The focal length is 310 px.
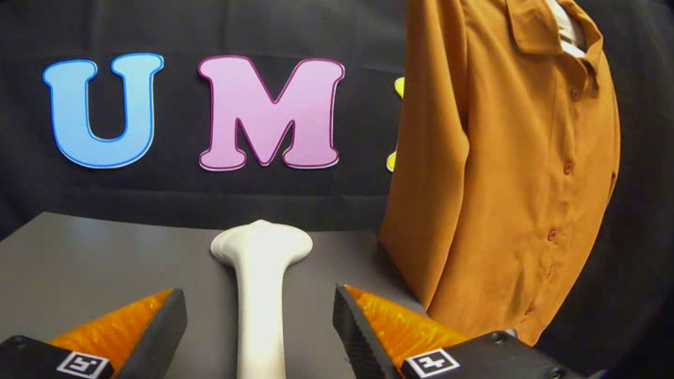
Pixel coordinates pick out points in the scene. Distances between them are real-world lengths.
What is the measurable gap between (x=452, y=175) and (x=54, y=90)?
0.864m

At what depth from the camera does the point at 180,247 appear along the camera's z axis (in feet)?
1.099

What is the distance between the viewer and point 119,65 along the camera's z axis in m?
0.542

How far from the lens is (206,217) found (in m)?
0.763

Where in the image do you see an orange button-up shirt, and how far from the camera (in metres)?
(505, 141), 0.271 metres

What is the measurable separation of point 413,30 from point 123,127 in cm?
68.7

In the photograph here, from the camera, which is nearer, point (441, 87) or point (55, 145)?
point (441, 87)

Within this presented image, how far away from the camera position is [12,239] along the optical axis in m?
0.227

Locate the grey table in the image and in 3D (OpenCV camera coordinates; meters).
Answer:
(67,273), at (-0.280, 0.118, 0.228)

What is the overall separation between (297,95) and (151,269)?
59.3 cm

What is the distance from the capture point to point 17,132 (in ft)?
1.548

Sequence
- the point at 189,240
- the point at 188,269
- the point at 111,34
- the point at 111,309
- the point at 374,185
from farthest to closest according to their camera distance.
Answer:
the point at 374,185 → the point at 111,34 → the point at 189,240 → the point at 188,269 → the point at 111,309

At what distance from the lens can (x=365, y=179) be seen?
2.880ft

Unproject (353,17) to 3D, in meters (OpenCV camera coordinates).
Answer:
(0.072, -0.524, 0.716)

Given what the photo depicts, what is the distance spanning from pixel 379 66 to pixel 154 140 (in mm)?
638

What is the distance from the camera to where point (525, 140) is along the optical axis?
0.918 feet

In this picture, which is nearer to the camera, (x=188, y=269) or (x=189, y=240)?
(x=188, y=269)

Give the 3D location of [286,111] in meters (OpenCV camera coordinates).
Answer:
(-0.122, -0.222, 0.738)

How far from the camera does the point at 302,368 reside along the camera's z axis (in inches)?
8.00
